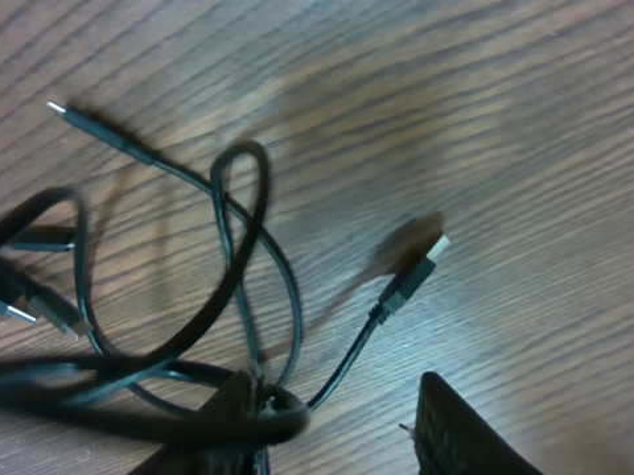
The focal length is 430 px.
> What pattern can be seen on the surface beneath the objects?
Wood grain lines
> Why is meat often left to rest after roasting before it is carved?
Resting helps the meat keep its juices when it is cut.
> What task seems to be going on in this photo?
Handling or sorting cables
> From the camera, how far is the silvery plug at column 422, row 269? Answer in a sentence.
The camera sees the silvery plug at column 422, row 269 at a depth of 195mm.
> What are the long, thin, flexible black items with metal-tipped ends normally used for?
Charging devices or transferring data
